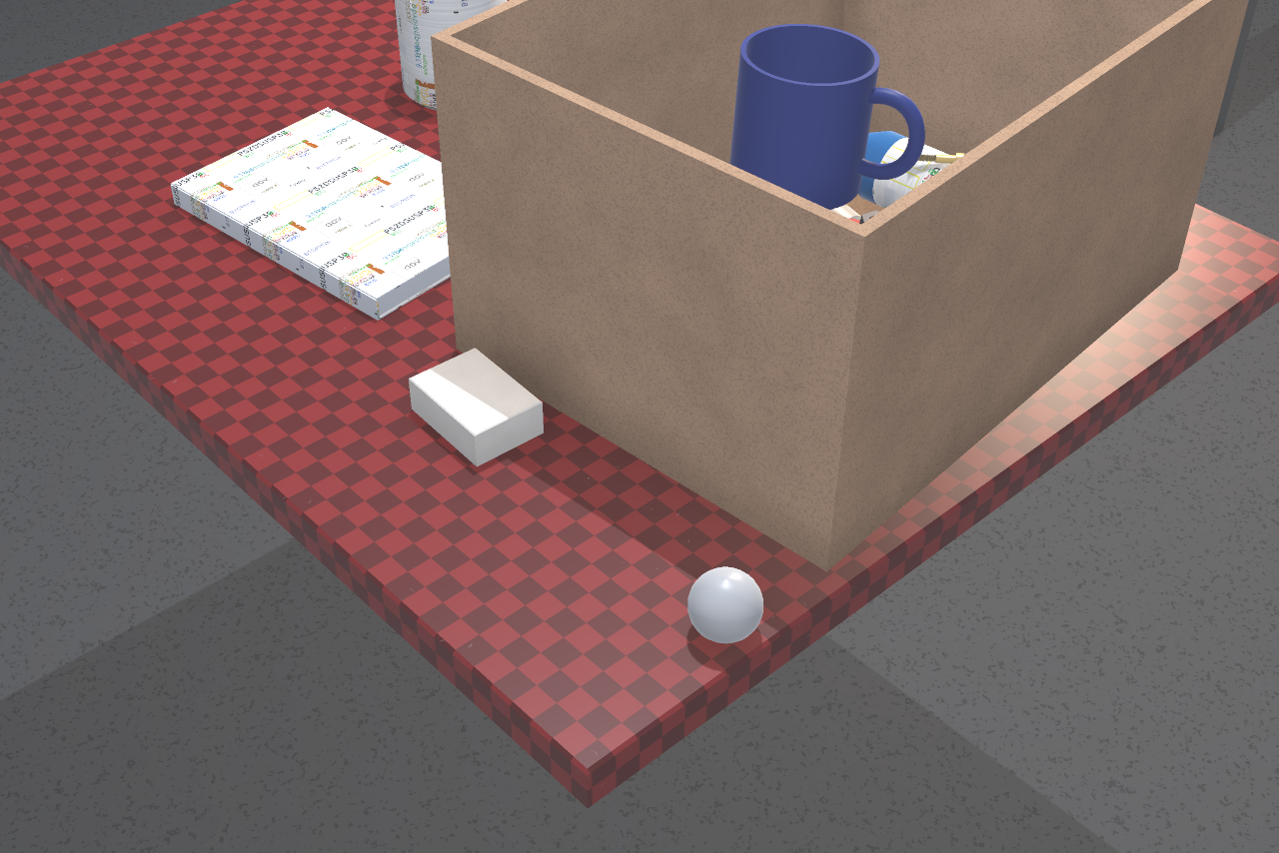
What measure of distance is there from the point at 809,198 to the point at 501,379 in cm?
21.9

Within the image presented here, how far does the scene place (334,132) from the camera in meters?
1.232

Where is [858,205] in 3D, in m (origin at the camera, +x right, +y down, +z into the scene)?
(0.159, -0.161, 1.184)

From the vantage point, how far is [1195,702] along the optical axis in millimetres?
1762

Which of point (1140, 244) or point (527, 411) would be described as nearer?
point (527, 411)

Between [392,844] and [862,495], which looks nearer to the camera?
[862,495]

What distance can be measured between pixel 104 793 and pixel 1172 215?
1.189m

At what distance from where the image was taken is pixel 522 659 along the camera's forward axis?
850 mm

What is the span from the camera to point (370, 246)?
1.114 metres

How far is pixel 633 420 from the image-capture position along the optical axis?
3.142 feet

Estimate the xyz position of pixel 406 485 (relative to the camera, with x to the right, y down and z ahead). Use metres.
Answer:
(-0.136, 0.035, 0.953)

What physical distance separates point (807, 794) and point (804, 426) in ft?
2.947

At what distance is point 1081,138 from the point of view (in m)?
0.900

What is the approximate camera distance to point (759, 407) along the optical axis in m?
0.872

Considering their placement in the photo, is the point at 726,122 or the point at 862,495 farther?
the point at 726,122

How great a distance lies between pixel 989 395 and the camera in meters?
0.967

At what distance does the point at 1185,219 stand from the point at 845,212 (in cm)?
25.1
